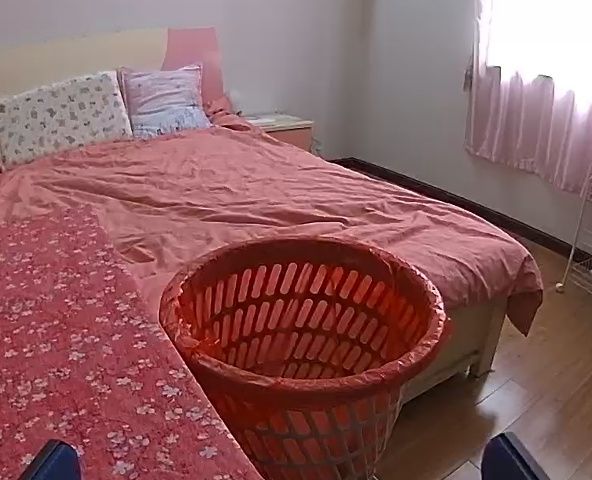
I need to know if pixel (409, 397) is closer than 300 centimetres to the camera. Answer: yep
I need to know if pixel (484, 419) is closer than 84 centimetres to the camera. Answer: nope
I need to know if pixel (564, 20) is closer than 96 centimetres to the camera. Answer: nope
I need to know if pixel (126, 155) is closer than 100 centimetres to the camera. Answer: nope
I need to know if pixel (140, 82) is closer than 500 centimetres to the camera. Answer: yep
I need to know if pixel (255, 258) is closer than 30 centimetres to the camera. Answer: nope
